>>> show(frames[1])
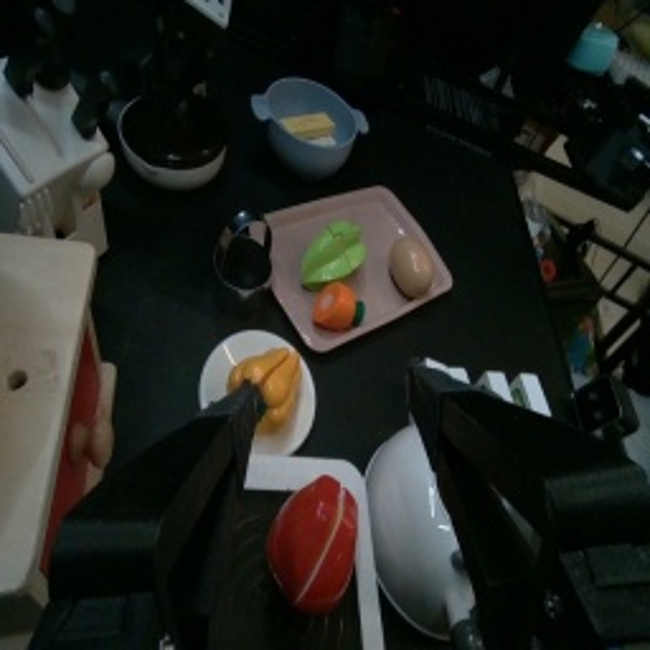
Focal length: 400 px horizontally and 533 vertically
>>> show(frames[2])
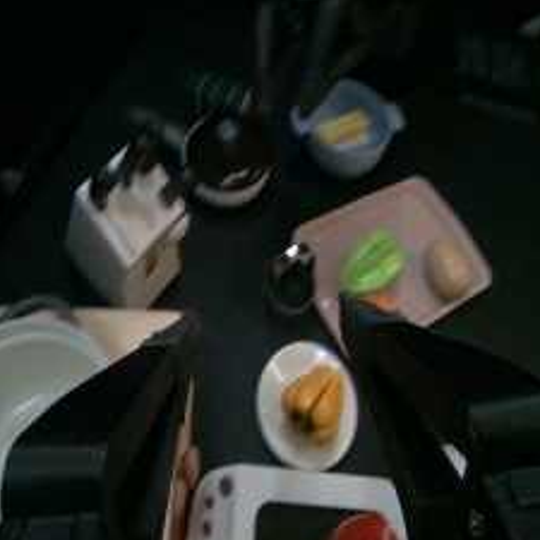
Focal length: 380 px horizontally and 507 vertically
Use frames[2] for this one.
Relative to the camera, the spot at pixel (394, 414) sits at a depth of 116 mm.
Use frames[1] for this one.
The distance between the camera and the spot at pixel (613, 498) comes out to 73 mm.
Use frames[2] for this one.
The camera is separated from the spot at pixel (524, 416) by 75 mm.
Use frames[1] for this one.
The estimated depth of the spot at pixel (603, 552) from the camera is 72 mm.
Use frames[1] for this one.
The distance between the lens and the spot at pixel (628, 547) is 73 mm.
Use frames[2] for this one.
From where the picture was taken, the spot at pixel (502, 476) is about 73 mm away.
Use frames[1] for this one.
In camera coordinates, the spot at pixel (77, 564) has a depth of 68 mm.
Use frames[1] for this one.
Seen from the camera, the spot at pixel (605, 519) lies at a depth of 72 mm.
